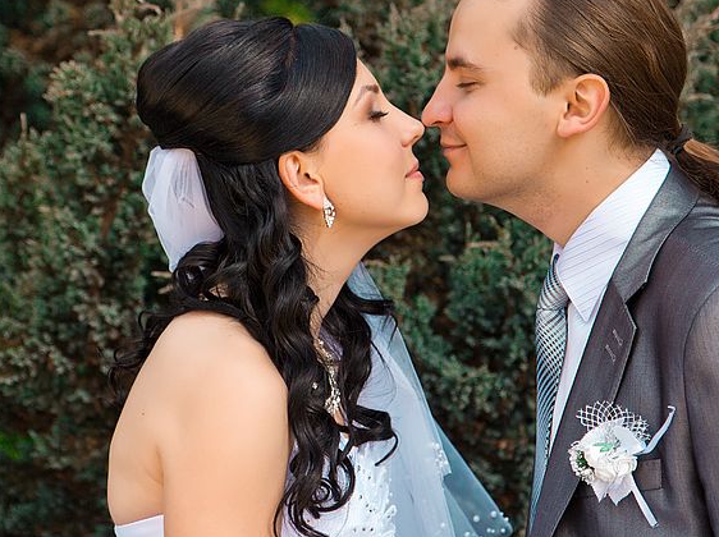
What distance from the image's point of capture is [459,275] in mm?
3938

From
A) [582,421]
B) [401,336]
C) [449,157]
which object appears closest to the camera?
[582,421]

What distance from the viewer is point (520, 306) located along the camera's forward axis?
3872 millimetres

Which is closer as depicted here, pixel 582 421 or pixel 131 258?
pixel 582 421

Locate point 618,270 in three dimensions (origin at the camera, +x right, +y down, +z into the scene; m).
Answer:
(0.59, 0.00, 2.54)

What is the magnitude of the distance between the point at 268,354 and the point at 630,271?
0.90 m

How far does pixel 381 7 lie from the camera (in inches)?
205

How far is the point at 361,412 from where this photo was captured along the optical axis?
3144 millimetres

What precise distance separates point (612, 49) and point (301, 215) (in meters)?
0.92

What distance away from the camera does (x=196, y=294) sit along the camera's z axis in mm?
2895

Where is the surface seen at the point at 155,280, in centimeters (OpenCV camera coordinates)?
(-77, 5, 420)

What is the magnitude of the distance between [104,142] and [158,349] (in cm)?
139

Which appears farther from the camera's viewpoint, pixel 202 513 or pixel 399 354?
pixel 399 354

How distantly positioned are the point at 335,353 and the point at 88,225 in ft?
4.00

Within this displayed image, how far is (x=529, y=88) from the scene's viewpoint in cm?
280

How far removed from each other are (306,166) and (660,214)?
2.98 ft

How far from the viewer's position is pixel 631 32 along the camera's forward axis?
109 inches

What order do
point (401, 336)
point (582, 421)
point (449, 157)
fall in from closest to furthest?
point (582, 421) → point (449, 157) → point (401, 336)

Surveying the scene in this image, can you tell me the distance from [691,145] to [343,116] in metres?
0.93

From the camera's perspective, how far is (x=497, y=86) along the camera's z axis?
9.37 feet

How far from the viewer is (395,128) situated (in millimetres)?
3021

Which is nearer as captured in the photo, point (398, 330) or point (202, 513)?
point (202, 513)

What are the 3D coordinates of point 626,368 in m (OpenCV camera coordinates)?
(0.59, 0.22, 2.45)
